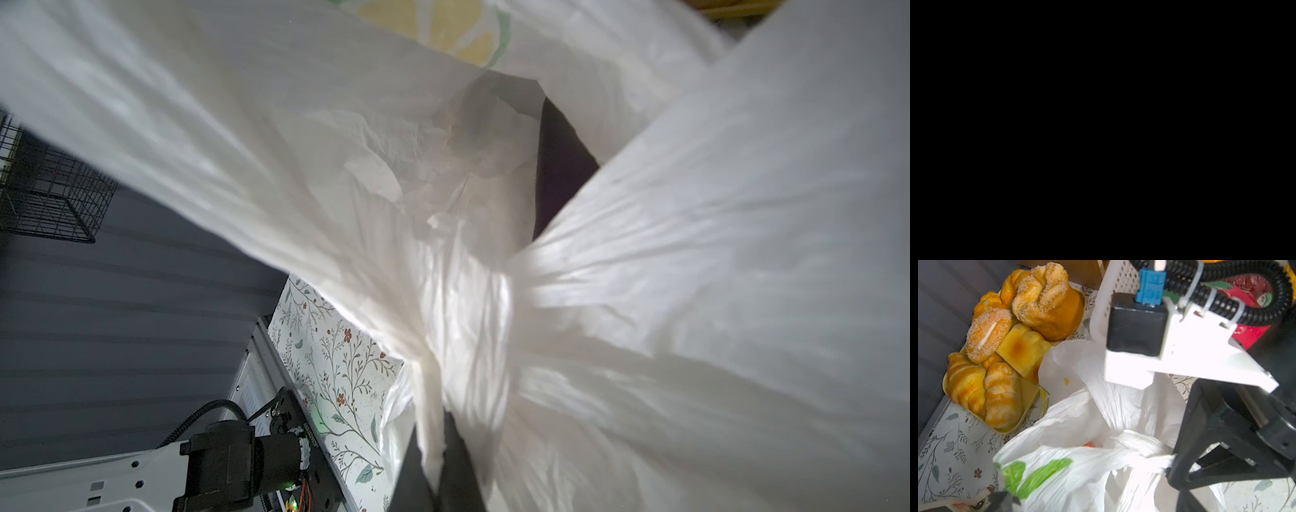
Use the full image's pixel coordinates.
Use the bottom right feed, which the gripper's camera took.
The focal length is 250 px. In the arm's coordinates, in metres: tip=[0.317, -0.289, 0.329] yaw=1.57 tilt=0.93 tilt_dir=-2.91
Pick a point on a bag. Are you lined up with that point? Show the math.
Bag: at (1074, 486)
Going straight down, the gripper lands at: (1130, 495)
Gap right in the image ≈ -0.029 m
Gap up in the image ≈ 0.006 m
Image right, in the arm's axes = (cos(yaw), sin(yaw)) = (cos(1.57), sin(1.57)) = (0.001, 1.000)
Image up, in the arm's axes = (-sin(yaw), cos(yaw)) = (-1.000, 0.001)
Move = gap right × image right + gap up × image up = -0.029 × (0.001, 1.000) + 0.006 × (-1.000, 0.001) = (-0.006, -0.029) m
New position = tip + move = (0.317, -0.289) + (-0.006, -0.029) = (0.311, -0.318) m
Length of the move = √((-0.006)² + (-0.029)²) = 0.030 m
Lined up (within 0.02 m)? 0.030 ≥ 0.02, so no
